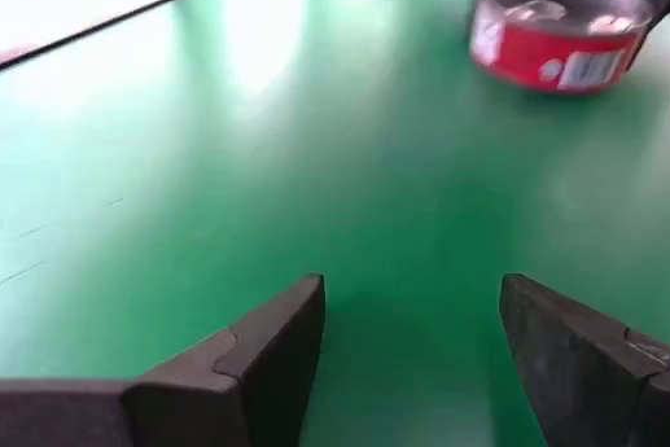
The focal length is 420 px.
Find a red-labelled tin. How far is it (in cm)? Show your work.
Position in the image: (557, 33)
Edge pixels: (471, 36), (642, 36)
Span in pixels = 642 - 471 = 171 px
Actual span ≈ 8.2 cm
Distance = focal length × actual span / span in pixels = 420 × 8.2 / 171 = 20.1 cm
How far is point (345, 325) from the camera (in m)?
0.112
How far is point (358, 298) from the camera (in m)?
0.118
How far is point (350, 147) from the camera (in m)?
0.171
